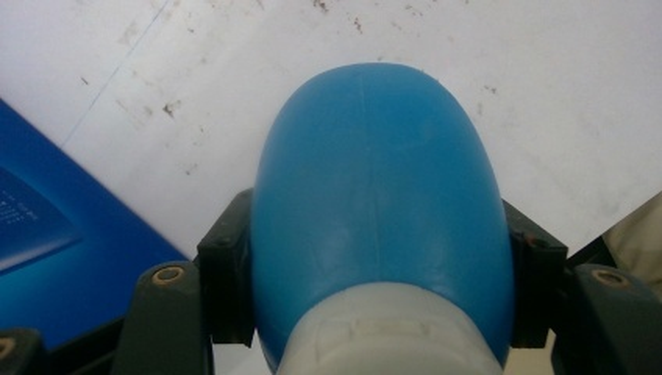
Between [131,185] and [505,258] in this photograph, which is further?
[131,185]

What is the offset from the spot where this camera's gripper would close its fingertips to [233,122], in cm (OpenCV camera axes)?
(-7.1, -4.8, 9.9)

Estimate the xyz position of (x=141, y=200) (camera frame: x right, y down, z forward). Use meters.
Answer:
(-0.129, 0.009, 0.229)

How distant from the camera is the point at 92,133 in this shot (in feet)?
0.71

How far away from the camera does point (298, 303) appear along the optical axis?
0.07 m

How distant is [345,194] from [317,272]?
0.02 metres

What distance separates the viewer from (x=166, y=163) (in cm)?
22.1

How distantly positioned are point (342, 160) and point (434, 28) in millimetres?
154

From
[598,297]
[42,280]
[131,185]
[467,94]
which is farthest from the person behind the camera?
[131,185]

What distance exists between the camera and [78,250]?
18.6 cm

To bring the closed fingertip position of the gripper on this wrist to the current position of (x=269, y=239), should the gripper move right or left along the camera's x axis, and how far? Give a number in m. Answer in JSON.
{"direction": "left", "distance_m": 0.024}

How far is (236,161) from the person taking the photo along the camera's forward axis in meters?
0.22

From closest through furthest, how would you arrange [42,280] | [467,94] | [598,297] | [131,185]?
1. [598,297]
2. [42,280]
3. [467,94]
4. [131,185]

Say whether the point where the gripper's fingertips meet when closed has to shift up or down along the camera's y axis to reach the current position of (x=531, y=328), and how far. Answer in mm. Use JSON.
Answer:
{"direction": "down", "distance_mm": 26}

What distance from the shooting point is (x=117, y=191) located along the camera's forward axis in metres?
0.23

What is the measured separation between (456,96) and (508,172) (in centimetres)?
5.8

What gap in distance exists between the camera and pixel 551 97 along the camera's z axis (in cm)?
19.8

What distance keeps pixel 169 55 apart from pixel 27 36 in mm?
87

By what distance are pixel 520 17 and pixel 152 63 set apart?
8.54 inches

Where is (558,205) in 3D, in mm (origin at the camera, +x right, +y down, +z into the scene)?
(143, 11, 213)

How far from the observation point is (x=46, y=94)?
0.697 ft

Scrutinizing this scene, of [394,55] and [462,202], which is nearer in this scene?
[462,202]

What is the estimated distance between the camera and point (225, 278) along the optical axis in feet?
0.24

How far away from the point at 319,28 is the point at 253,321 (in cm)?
17.0

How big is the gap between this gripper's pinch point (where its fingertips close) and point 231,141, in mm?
131

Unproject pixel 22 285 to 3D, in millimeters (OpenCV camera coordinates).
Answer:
(-144, 45, 157)

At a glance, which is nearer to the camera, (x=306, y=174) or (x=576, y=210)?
(x=306, y=174)
